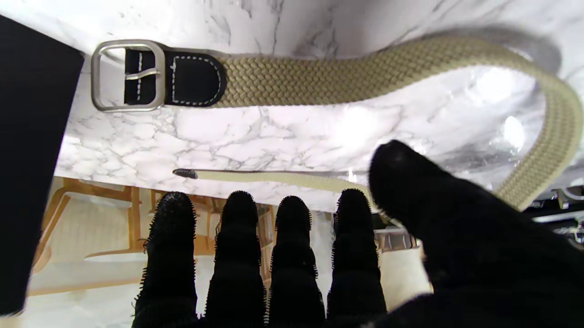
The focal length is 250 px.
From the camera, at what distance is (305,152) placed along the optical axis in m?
0.331

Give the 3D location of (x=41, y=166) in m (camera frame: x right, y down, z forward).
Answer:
(-0.128, -0.001, 0.128)

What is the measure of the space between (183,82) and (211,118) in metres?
0.077

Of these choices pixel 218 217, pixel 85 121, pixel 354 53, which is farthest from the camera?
pixel 218 217

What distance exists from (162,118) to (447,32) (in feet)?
0.756

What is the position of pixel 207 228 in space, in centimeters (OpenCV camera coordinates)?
(-22.8, 18.2, 73.0)

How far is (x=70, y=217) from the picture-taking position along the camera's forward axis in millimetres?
473

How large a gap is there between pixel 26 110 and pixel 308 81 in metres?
0.162

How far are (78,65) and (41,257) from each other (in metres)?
0.454

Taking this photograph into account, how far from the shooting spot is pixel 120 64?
0.537 feet

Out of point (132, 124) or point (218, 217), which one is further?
point (218, 217)

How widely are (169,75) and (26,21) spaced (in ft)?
0.243

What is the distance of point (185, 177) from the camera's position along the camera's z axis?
1.392 ft

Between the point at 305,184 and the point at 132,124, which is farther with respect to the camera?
the point at 305,184

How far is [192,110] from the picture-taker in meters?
0.221

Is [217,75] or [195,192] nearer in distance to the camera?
[217,75]

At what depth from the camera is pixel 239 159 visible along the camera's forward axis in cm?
34.4

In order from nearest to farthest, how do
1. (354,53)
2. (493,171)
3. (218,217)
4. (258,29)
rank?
(258,29), (354,53), (493,171), (218,217)

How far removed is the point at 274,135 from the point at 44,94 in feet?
0.614

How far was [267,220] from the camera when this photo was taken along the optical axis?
990mm

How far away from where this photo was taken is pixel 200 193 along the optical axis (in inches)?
21.10

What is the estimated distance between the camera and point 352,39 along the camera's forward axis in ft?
0.499

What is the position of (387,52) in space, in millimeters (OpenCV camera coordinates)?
(67, -75, 163)
